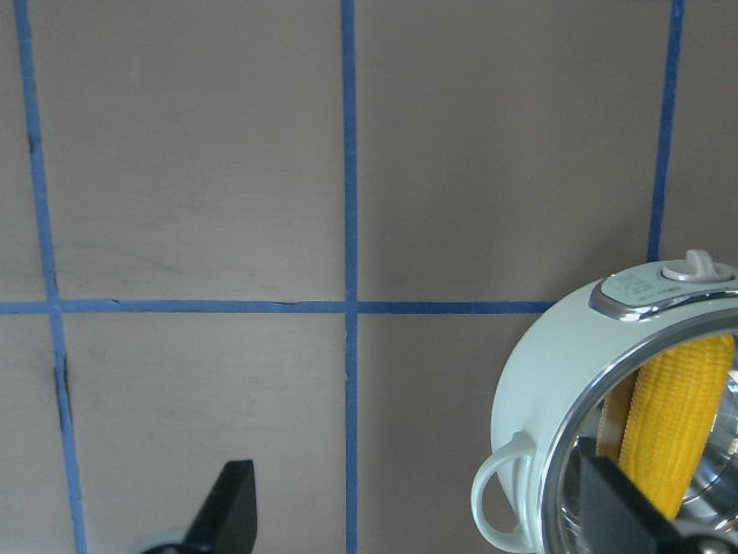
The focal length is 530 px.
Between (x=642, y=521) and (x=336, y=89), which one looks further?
(x=336, y=89)

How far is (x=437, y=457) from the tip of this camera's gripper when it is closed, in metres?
0.312

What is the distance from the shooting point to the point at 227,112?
15.81 inches

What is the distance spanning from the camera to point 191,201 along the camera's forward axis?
0.414 metres

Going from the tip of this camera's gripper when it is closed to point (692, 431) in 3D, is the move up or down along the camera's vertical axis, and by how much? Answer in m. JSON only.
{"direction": "down", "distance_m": 0.044}

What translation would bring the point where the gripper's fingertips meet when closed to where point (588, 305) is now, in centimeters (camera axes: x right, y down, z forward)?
(13.3, -3.9, 19.8)

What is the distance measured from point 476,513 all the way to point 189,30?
0.386 meters

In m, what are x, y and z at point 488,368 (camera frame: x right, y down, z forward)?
(0.094, 0.076, 0.440)

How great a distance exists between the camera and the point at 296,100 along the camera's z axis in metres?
0.400

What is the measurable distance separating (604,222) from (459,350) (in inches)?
6.01

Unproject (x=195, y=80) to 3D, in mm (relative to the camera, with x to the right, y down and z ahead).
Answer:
(-133, -146, 397)

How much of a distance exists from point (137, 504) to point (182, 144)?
30.9cm

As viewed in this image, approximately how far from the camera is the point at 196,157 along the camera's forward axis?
1.337ft

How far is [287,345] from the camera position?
1.428 feet

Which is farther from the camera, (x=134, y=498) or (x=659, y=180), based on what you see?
(x=134, y=498)

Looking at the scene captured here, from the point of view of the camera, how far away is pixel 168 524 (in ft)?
1.524

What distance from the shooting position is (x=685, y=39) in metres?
0.394

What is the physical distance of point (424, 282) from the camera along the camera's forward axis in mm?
427

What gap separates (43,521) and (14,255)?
23.5cm

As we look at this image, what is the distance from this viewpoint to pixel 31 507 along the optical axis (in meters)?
0.461

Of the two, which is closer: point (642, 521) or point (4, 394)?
point (642, 521)

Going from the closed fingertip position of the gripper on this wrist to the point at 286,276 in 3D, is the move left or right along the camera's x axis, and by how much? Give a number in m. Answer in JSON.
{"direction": "left", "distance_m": 0.081}

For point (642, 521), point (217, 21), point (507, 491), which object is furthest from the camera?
point (217, 21)

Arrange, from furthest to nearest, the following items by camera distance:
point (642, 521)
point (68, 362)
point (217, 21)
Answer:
point (68, 362) > point (217, 21) > point (642, 521)

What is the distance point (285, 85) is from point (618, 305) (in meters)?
0.279

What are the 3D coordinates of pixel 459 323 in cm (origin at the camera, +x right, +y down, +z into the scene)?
(6.9, 3.9, 43.3)

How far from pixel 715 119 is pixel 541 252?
16.3 cm
